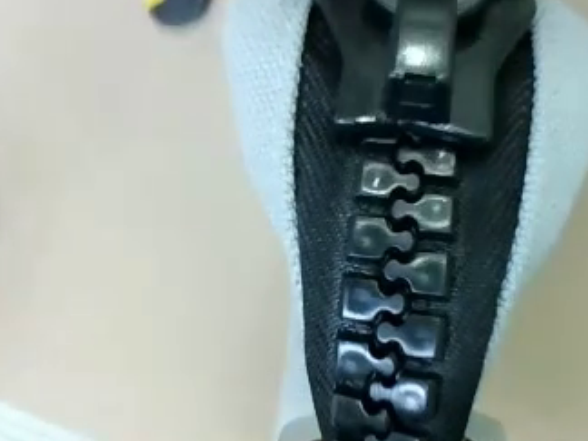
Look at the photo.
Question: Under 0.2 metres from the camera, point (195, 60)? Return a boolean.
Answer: False

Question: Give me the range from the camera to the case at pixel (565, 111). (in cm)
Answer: 9.0 centimetres.

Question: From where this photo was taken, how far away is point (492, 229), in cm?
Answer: 8.5 centimetres.

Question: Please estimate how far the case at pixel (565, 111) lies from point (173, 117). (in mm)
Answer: 285 millimetres.

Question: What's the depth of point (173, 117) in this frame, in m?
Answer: 0.352 metres.

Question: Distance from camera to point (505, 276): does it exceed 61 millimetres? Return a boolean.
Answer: True

